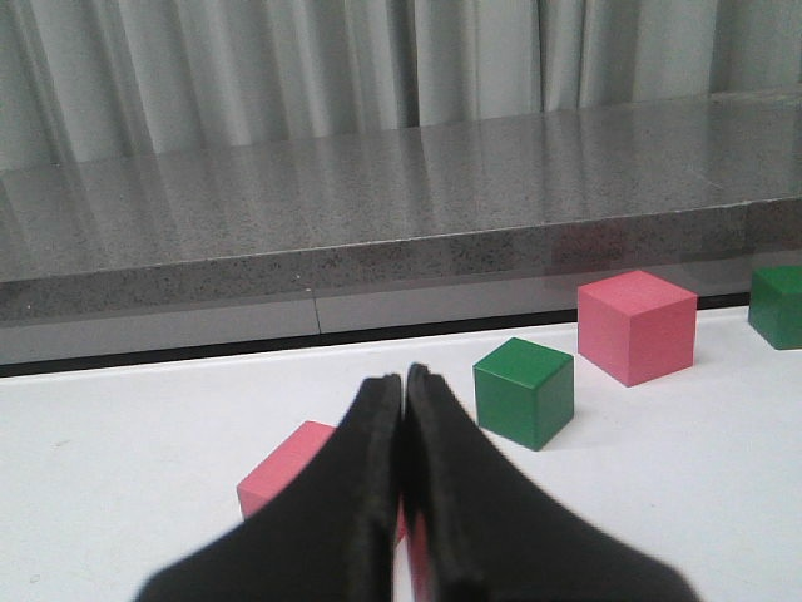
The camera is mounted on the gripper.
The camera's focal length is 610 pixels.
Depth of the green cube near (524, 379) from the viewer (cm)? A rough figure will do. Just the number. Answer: 39
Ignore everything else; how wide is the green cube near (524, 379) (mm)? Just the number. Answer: 66
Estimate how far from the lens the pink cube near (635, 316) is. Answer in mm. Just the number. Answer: 436
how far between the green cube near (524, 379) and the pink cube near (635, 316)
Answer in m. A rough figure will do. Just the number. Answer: 0.10
